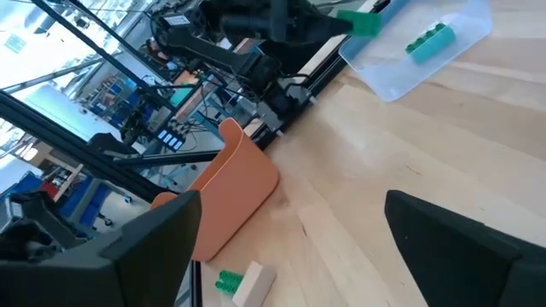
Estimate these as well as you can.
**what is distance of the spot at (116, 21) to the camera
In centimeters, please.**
363.6 cm.

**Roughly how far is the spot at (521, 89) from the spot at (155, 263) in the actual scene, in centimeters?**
The distance is about 40.1 cm.

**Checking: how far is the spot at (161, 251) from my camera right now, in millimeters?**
Estimated at 72 mm.

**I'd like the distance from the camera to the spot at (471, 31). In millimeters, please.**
Estimated at 382 mm.

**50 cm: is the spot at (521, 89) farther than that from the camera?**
No.

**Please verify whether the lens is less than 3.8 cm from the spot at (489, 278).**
No.

